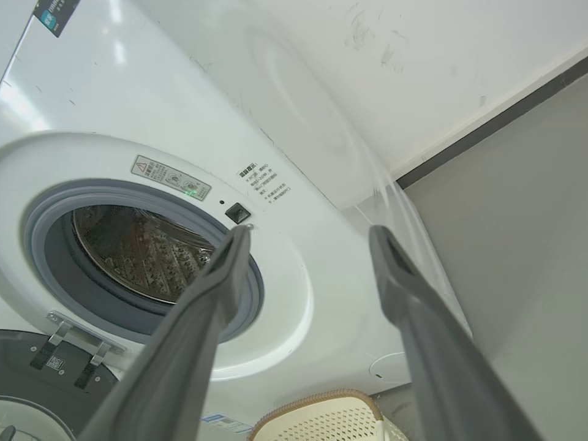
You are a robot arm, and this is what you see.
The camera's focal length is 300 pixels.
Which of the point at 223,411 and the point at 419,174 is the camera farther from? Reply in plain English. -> Comparing the point at 223,411 with the point at 419,174, the object at greater depth is the point at 419,174.
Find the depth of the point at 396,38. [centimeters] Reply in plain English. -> Relative to the camera, the point at 396,38 sits at a depth of 73.1 cm.
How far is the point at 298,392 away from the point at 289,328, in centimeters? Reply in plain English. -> distance from the point at 298,392 to the point at 289,328 is roughly 18.6 cm
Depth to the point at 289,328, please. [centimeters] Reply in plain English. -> The point at 289,328 sits 49.4 cm from the camera.
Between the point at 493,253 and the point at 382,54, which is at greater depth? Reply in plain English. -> Of the point at 493,253 and the point at 382,54, the one farther from the camera is the point at 382,54.
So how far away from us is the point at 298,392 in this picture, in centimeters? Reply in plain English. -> Along the camera's viewing axis, the point at 298,392 is 58.8 cm out.
